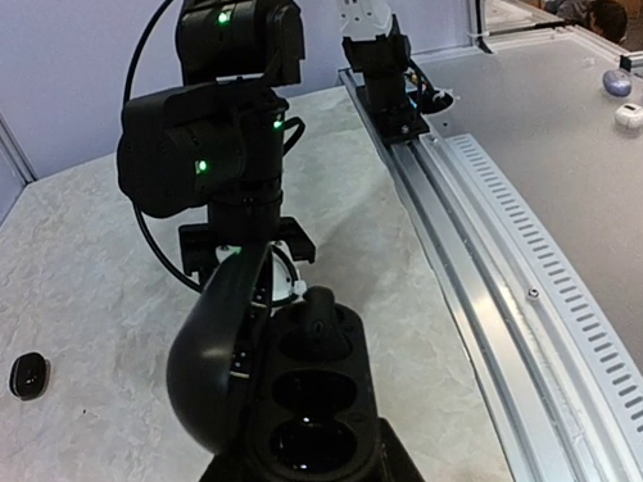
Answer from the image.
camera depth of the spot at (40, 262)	56.2 centimetres
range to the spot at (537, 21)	85.1 centimetres
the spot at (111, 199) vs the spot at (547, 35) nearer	the spot at (111, 199)
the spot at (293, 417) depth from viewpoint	7.4 centimetres
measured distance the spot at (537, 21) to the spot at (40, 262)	111.6 centimetres
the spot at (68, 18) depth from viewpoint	64.9 centimetres
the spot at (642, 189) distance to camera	41.1 centimetres
